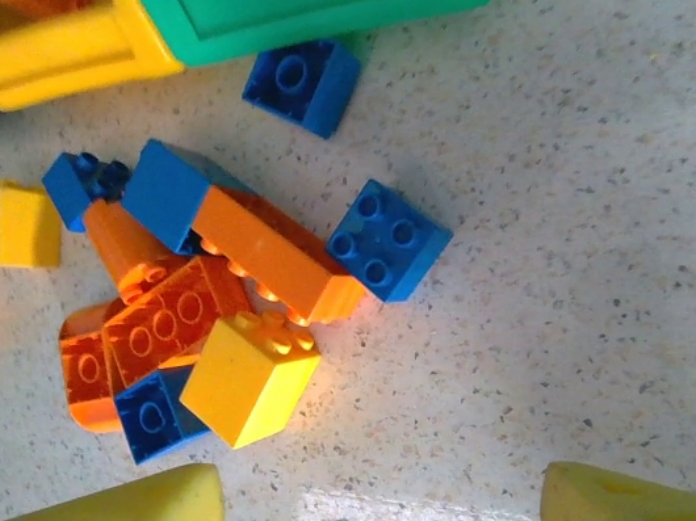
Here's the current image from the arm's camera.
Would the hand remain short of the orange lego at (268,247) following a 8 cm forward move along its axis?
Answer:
yes
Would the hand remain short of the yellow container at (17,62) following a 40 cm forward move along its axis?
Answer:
no
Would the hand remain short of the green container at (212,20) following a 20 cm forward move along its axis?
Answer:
no
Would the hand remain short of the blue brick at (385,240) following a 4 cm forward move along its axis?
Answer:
yes
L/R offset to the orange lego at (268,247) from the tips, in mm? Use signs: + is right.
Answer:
-39
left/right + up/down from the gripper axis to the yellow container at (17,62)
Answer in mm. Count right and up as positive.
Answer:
-158, 66
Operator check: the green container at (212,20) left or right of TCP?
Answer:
left
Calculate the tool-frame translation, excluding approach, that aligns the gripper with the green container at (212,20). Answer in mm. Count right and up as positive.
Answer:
-59, 81
